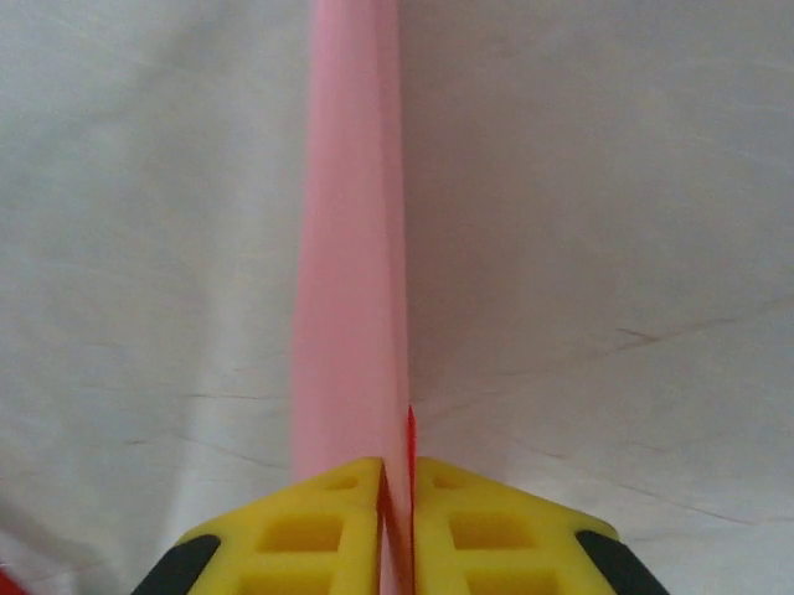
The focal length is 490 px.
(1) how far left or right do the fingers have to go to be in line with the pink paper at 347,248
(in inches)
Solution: About 0.5 in to the left.
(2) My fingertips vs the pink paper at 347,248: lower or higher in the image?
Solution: The fingertips are lower in the image.
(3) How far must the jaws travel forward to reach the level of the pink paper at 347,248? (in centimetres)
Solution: Still 7.2 cm.
